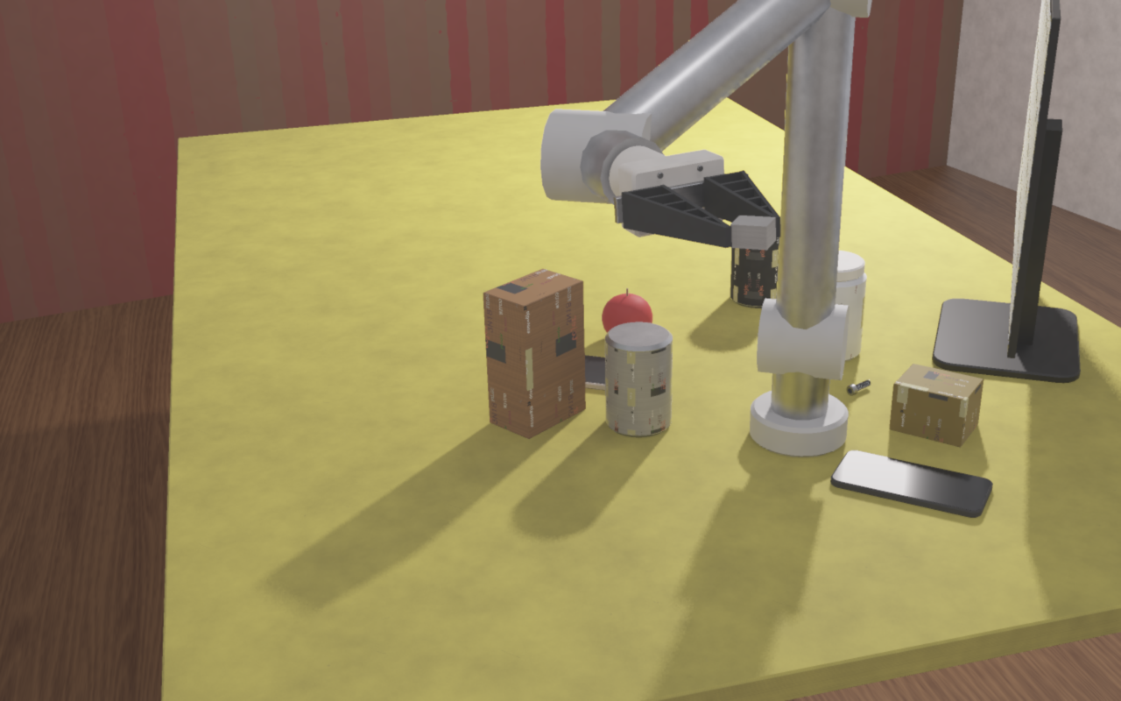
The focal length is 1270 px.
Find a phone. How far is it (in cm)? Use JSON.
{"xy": [913, 484], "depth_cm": 128.2}
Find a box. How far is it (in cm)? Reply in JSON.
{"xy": [936, 405], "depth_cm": 136.2}
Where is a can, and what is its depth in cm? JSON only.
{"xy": [638, 379], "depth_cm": 137.0}
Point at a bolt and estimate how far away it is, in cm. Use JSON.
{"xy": [857, 387], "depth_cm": 148.4}
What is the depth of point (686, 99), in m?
1.11
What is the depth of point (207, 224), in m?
2.12
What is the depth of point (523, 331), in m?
1.35
